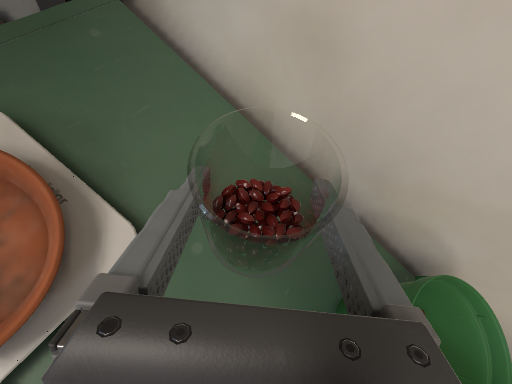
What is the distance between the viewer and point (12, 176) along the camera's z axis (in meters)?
0.175

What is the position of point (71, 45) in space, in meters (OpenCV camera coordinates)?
(-0.190, -0.151, 0.253)

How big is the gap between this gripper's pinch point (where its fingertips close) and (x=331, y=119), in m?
0.125

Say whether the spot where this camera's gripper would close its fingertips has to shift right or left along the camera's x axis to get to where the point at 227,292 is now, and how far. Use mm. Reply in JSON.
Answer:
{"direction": "left", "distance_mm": 31}

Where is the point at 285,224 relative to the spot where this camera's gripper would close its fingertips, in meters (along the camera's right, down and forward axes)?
(0.016, 0.028, -0.002)

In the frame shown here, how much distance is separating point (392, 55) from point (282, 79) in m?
0.101

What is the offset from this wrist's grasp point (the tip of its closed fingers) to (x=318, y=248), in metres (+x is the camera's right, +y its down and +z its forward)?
(0.069, 0.071, 0.116)

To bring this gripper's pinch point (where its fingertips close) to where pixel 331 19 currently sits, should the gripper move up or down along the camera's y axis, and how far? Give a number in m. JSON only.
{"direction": "up", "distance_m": 0.124}

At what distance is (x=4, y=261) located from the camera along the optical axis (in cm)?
16.6

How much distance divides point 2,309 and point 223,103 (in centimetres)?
26.2

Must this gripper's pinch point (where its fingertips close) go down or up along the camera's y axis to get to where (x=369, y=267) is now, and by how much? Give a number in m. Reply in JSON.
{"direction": "down", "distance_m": 0.034}

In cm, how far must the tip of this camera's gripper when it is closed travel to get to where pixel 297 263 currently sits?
13.8

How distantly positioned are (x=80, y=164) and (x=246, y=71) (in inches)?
7.42

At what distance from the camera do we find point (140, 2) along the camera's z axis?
29.1cm

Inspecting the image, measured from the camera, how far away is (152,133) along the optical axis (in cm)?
25.6

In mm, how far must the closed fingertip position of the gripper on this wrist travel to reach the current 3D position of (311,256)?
147

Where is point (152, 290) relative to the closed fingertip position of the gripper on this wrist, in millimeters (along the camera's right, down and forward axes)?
(-37, 37, -90)

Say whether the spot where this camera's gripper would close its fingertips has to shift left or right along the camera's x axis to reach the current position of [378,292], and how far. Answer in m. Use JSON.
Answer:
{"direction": "right", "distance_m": 0.037}

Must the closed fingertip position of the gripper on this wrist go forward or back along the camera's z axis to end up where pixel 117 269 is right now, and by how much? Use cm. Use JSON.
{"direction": "back", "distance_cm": 8.9}

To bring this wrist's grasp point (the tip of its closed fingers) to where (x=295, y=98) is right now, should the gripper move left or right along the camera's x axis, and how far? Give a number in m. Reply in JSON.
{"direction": "right", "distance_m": 0.037}
